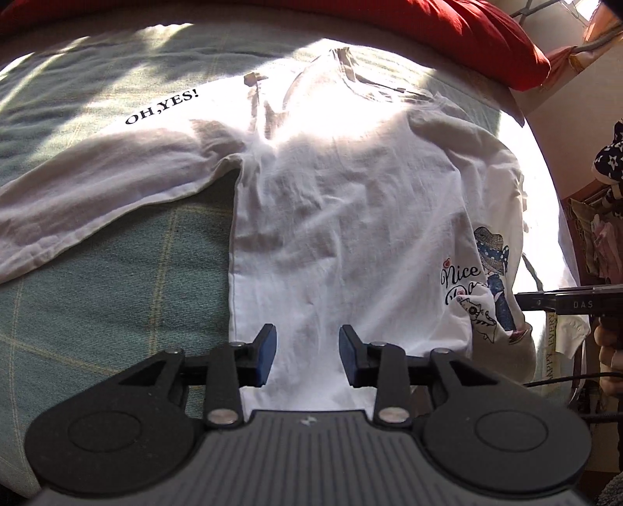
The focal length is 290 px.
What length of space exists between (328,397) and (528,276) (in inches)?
14.15

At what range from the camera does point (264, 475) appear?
0.043 m

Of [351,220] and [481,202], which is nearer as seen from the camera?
[351,220]

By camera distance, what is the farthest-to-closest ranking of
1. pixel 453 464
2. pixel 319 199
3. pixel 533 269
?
pixel 533 269 → pixel 319 199 → pixel 453 464

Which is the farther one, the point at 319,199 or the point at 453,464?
the point at 319,199

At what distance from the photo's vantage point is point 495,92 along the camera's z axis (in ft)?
1.711

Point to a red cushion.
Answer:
(467,31)

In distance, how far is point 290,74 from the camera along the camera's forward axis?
32.1 cm

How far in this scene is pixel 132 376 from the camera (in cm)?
7.3

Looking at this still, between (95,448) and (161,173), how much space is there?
0.811 ft

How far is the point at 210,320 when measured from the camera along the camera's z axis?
8.80 inches

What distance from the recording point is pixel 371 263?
27.0 centimetres

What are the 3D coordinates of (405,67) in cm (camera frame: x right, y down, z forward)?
(17.4, -34.9, 40.8)

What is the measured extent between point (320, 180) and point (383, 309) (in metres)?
0.139

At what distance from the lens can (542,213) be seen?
1.382ft

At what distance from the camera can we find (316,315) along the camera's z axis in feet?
0.800

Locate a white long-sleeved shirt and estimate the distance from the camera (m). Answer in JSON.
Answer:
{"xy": [342, 202], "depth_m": 0.280}

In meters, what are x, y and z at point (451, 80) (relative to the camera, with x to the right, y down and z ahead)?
(0.293, -0.373, 0.452)

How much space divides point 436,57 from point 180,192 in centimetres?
59.6
